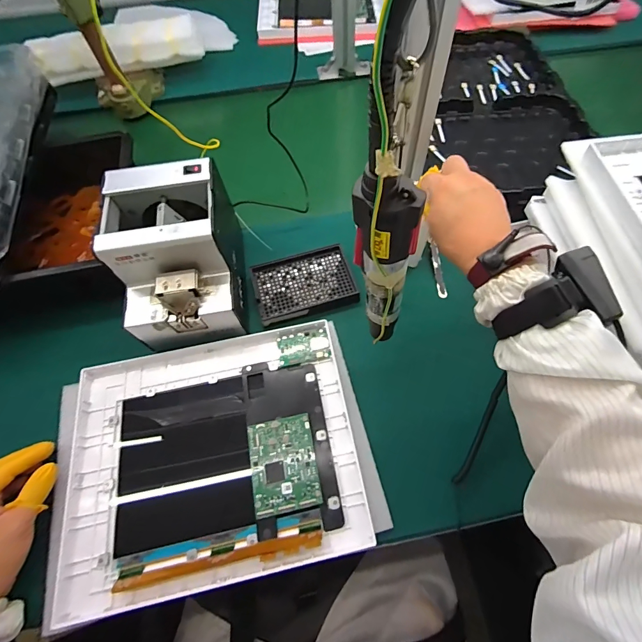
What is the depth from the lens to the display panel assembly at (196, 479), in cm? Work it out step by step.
Edges: (43, 605), (389, 510)
Physical span parallel to the image plane ~ 41.2 cm
Span in the image = sqrt((389 - 43)**2 + (605 - 510)**2) = 359 px
Focal length ~ 360 px
Depth = focal length * physical span / span in the image = 360 * 41.2 / 359 = 41.3 cm
